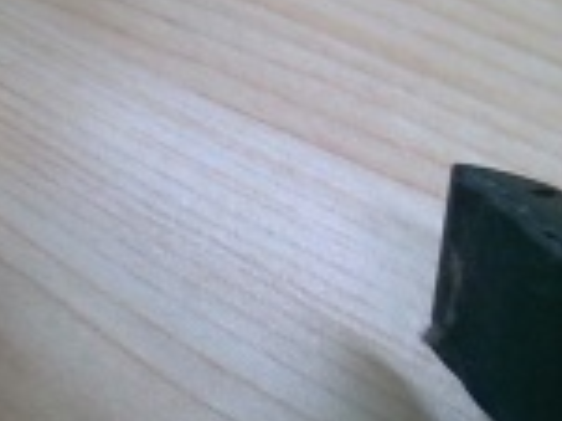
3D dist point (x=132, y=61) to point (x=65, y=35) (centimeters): 1.3
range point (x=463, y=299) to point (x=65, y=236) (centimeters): 5.7
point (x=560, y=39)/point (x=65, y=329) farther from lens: point (x=560, y=39)
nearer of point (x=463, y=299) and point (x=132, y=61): point (x=463, y=299)
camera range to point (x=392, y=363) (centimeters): 12.0
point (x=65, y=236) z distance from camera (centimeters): 11.9
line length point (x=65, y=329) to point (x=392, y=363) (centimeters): 4.6
